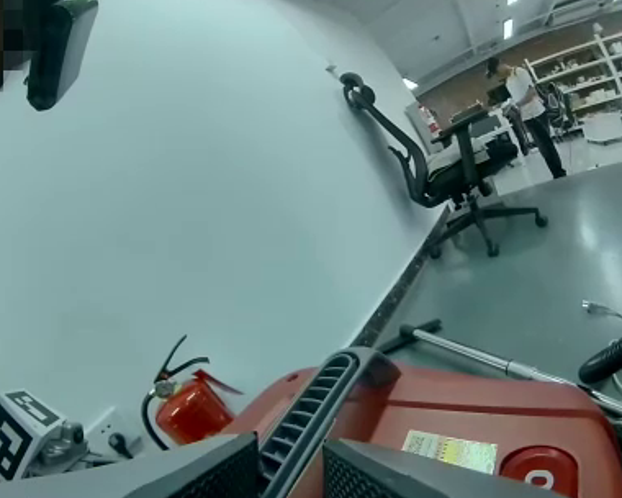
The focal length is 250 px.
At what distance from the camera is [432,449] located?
3.74 inches

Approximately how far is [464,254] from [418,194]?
40.6 cm

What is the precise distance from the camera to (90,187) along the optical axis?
46.3 centimetres

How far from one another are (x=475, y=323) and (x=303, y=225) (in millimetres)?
672

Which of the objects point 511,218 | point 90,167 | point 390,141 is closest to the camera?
point 90,167

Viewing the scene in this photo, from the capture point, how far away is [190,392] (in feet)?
1.20

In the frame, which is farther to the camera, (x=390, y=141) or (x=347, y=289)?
(x=390, y=141)

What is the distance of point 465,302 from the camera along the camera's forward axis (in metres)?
0.87

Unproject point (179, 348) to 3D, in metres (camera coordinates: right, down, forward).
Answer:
(-0.299, 0.213, 0.480)

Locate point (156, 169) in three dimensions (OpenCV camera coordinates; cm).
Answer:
(-39.2, -22.4, 58.6)

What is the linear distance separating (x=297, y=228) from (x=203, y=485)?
0.80 metres

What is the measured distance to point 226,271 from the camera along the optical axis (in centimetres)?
62.5

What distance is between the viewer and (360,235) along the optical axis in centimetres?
107.5

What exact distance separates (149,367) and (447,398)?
0.55 m

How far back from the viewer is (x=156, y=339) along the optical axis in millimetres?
455

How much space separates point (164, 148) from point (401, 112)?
215.2 centimetres

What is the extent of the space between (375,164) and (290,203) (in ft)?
2.47

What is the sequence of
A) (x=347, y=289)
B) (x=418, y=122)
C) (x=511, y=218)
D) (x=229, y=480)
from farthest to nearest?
(x=418, y=122) > (x=511, y=218) > (x=347, y=289) > (x=229, y=480)

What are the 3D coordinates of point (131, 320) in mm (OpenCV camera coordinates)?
(-384, 135, 437)

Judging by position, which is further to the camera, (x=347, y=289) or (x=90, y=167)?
(x=347, y=289)

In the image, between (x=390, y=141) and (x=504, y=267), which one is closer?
(x=504, y=267)

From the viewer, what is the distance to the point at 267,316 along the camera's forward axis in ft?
2.16

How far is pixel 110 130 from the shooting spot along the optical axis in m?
0.53
